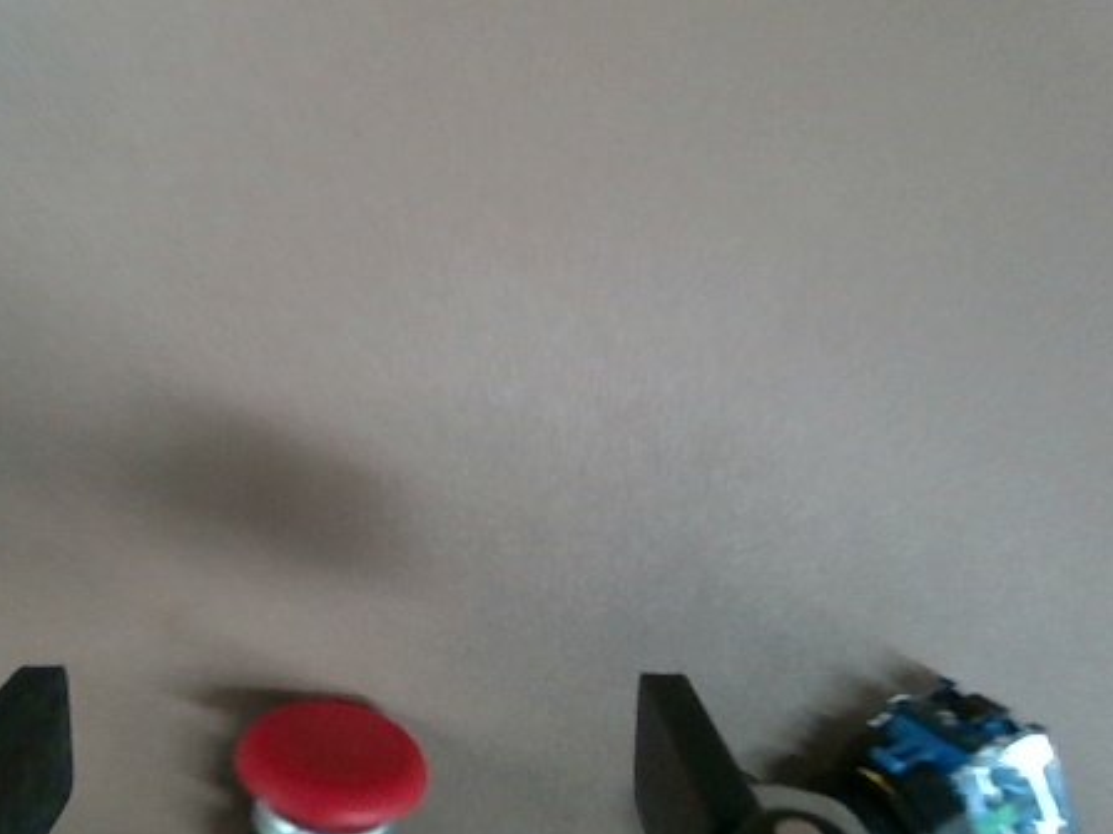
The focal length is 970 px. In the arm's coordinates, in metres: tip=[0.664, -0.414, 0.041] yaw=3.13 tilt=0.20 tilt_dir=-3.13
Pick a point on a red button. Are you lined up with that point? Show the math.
Red button: pixel (339, 768)
Spot straight below the gripper: (328, 639)
Offset right in the image ≈ 0.000 m
Offset up in the image ≈ -0.018 m
Image right, in the arm's axes = (cos(yaw), sin(yaw)) = (cos(3.13), sin(3.13)) = (-1.000, 0.012)
Image up, in the arm's axes = (-sin(yaw), cos(yaw)) = (-0.012, -1.000)
Move = offset right × image right + offset up × image up = 0.000 × (-1.000, 0.012) + (-0.018) × (-0.012, -1.000) = (0.000, 0.018) m
New position = tip + move = (0.664, -0.414) + (0.000, 0.018) = (0.664, -0.396) m
Length of the move = √(0.000² + 0.018²) = 0.018 m
Lined up (within 0.02 m)? 0.018 < 0.02, so yes
